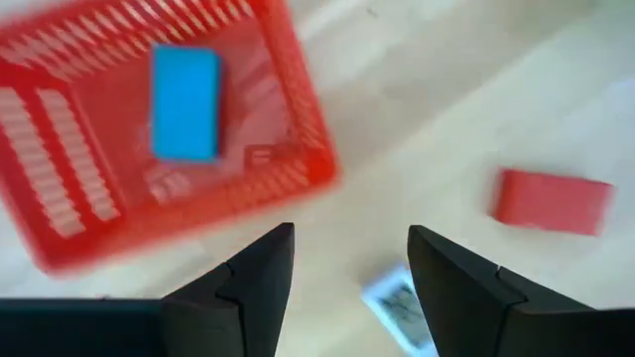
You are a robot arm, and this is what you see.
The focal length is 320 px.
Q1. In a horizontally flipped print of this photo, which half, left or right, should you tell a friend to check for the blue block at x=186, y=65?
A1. Right

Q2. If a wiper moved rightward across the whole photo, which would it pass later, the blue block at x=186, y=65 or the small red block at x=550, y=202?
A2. The small red block

